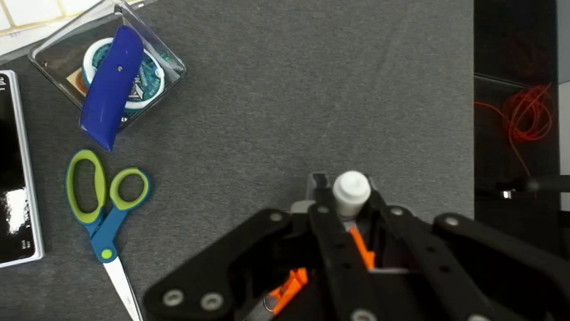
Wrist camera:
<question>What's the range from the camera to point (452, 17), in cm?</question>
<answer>54.1</answer>
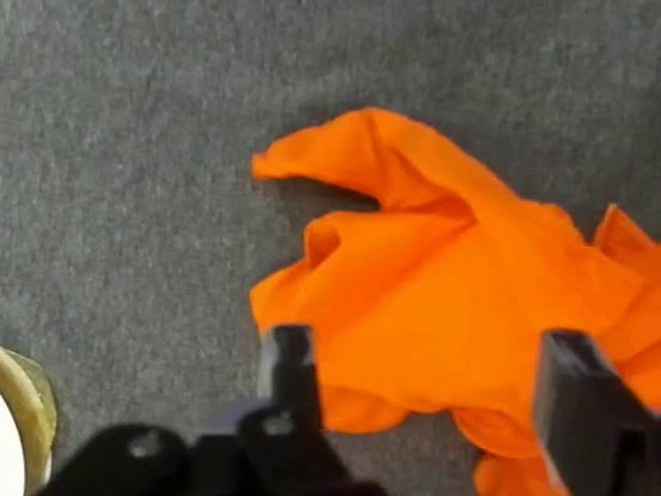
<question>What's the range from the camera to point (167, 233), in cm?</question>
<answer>32.1</answer>
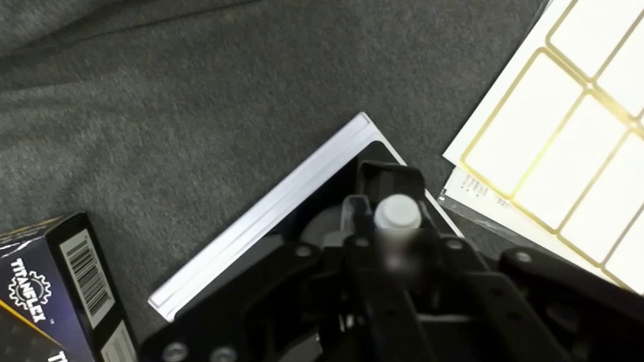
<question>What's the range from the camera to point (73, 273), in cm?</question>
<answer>23.5</answer>
